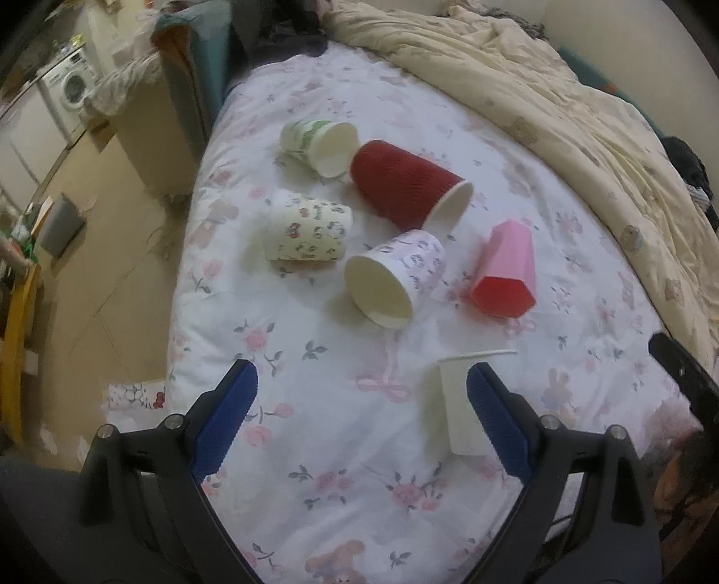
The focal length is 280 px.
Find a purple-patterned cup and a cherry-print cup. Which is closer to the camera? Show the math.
Purple-patterned cup: pixel (396, 279), depth ≈ 19.6 cm
Cherry-print cup: pixel (310, 232), depth ≈ 22.3 cm
Depths: 19.6 < 22.3
Closer: purple-patterned cup
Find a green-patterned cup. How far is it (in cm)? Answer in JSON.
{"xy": [319, 142], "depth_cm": 27.4}
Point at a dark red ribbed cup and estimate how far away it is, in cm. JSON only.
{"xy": [405, 184], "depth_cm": 24.9}
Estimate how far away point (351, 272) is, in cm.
22.9
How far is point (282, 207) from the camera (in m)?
0.212
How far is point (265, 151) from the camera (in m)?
0.313
